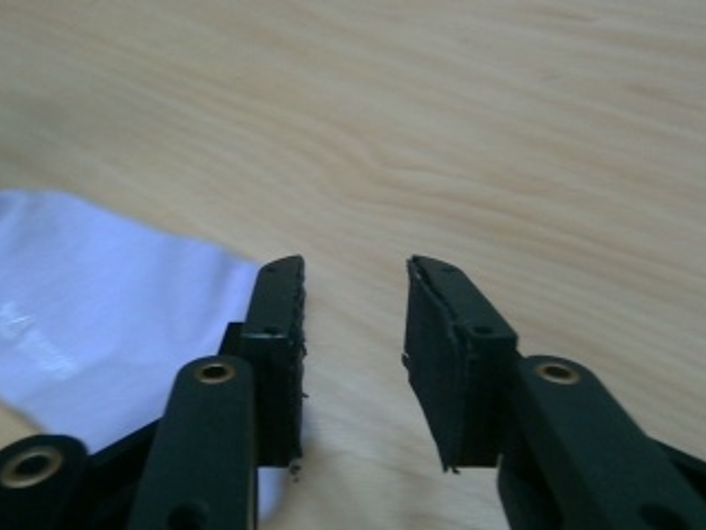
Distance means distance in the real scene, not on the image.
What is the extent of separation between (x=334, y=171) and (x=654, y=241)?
127mm

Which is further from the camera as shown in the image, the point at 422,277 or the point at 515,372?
the point at 422,277

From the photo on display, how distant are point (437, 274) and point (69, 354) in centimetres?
14.0

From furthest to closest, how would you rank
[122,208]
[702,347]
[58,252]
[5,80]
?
[5,80] → [122,208] → [58,252] → [702,347]

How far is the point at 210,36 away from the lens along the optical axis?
0.973 feet

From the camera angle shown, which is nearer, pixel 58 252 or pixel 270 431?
pixel 270 431

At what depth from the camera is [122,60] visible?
0.939 ft

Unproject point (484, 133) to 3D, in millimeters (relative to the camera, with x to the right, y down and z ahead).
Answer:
(60, -60, 224)

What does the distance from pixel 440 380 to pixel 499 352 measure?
1.4 cm

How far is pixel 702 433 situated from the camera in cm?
14.2

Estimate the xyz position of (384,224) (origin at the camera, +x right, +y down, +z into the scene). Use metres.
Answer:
(0.012, -0.016, 0.195)

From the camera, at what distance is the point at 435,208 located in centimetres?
19.8

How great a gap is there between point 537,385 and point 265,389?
3.9 centimetres

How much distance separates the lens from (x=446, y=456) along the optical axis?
0.080 metres

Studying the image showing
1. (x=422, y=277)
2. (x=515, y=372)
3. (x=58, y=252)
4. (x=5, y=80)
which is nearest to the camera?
(x=515, y=372)

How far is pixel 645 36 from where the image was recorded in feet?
0.860

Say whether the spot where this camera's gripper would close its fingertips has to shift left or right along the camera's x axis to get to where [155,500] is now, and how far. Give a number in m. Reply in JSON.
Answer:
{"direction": "left", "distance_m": 0.019}

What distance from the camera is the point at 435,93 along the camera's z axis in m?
0.244

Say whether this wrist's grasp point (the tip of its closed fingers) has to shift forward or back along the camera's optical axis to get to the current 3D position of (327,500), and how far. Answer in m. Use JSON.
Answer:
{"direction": "forward", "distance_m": 0.022}

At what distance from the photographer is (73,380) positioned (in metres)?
0.156

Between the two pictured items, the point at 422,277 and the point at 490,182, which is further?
the point at 490,182

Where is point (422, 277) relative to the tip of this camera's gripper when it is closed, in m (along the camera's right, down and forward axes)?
(0.014, -0.004, -0.018)

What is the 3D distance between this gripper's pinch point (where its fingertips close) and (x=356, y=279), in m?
0.067

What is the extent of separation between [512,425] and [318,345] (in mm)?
98

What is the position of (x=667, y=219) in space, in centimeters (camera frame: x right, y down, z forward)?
(11.7, -1.7, 18.8)

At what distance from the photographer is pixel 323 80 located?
258 millimetres

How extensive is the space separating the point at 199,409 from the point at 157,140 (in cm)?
21.1
